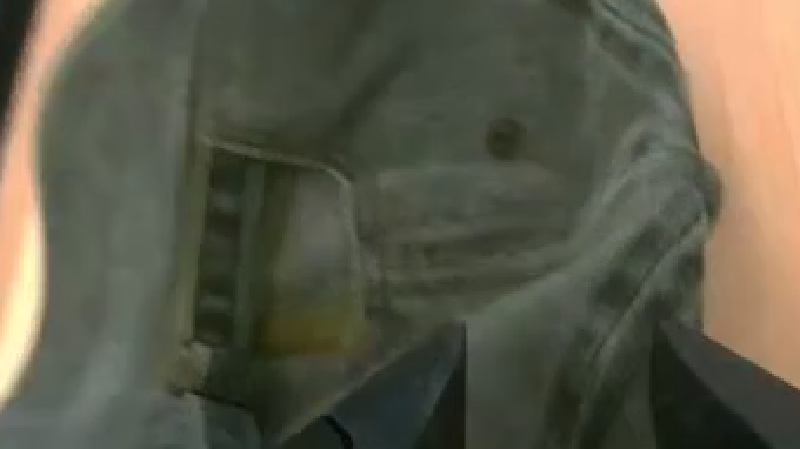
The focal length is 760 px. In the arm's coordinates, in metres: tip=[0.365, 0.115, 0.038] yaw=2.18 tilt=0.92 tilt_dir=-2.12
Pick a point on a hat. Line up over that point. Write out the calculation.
Hat: at (422, 193)
Going straight down, the gripper lands at: (609, 383)
Offset right in the picture ≈ -0.050 m
Offset up in the picture ≈ 0.057 m
Picture right, in the arm's axes = (cos(yaw), sin(yaw)) = (cos(2.18), sin(2.18)) = (-0.572, 0.820)
Picture up, in the arm's axes = (-sin(yaw), cos(yaw)) = (-0.820, -0.572)
Move = offset right · picture right + offset up · picture up = -0.050 · (-0.572, 0.820) + 0.057 · (-0.820, -0.572) = (-0.018, -0.074) m
Target = tip + move = (0.365, 0.115) + (-0.018, -0.074) = (0.347, 0.041) m
Distance to move = √((-0.018)² + (-0.074)²) = 0.076 m
Lined up before the move (within 0.02 m)? 0.076 ≥ 0.02, so no
